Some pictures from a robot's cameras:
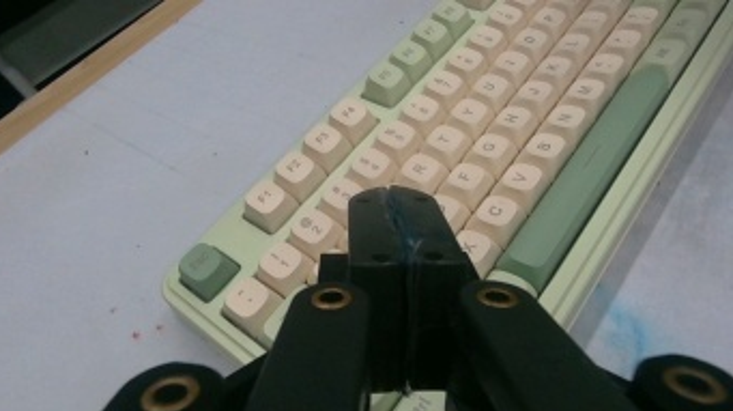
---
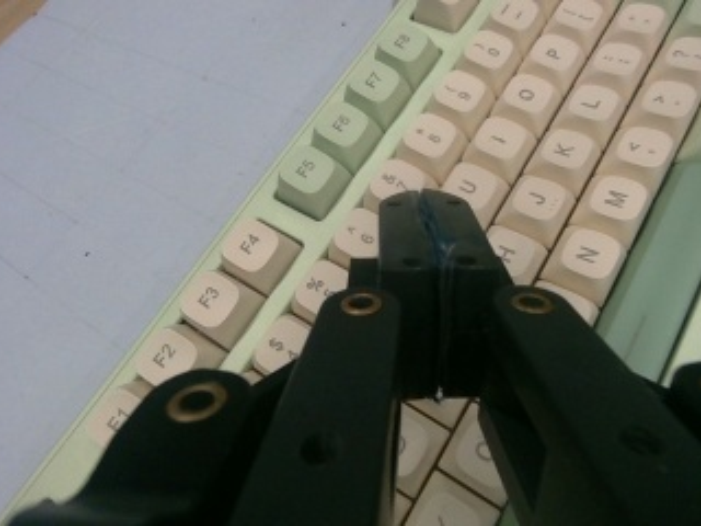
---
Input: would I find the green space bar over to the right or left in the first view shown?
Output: Right.
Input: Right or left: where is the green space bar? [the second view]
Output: Right.
